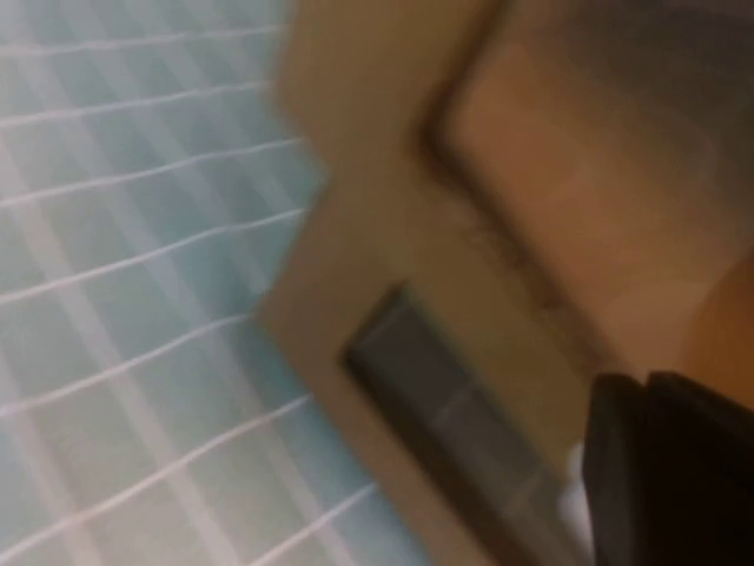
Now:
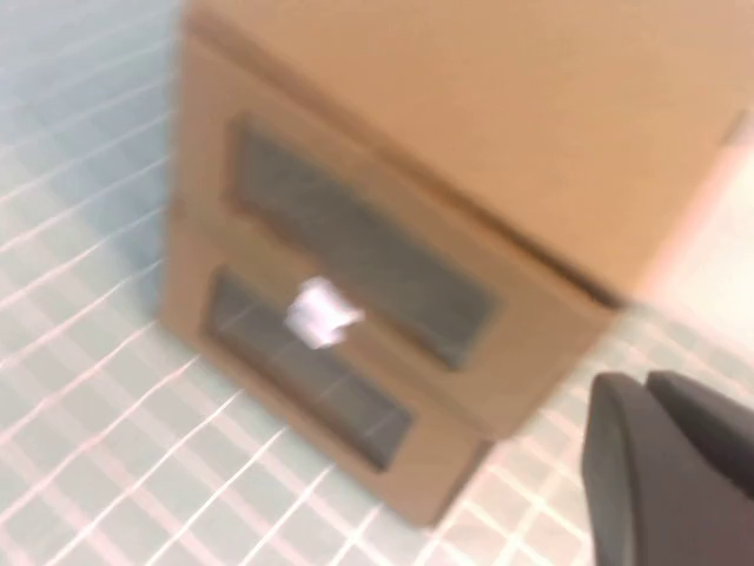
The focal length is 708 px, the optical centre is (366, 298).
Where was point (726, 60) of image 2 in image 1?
out of view
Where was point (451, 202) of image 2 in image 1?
out of view
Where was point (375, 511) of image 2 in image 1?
out of view
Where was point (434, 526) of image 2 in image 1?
out of view
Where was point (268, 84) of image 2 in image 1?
out of view
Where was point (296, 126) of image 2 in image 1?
out of view
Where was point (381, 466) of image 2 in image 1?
out of view
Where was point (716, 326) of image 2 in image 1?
out of view
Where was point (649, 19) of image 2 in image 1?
out of view
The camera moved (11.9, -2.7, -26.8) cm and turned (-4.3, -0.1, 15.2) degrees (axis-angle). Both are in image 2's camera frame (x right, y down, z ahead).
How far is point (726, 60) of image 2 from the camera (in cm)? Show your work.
In image 1: out of view, so can't triangulate
Depth by eye ≈ 46.4 cm
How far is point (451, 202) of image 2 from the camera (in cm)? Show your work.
In image 1: out of view, so can't triangulate
Depth by eye ≈ 35.5 cm
